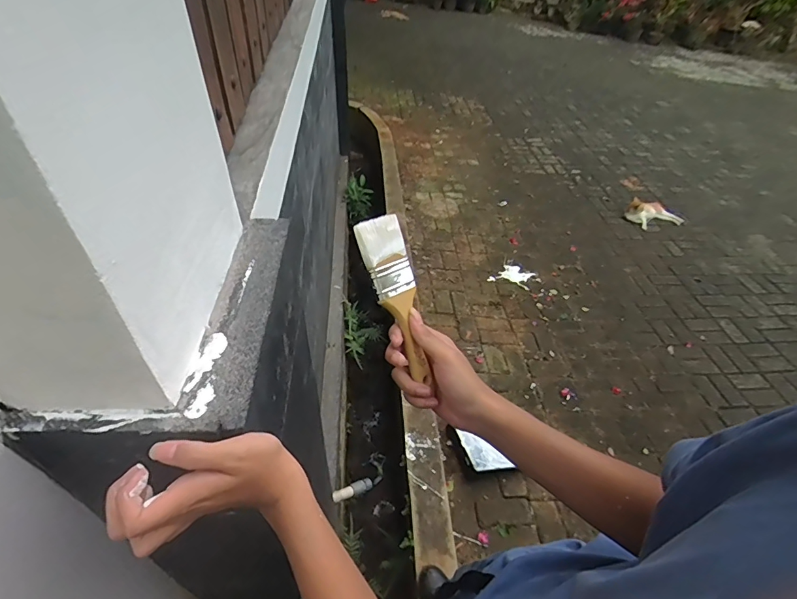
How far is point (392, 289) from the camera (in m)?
0.428
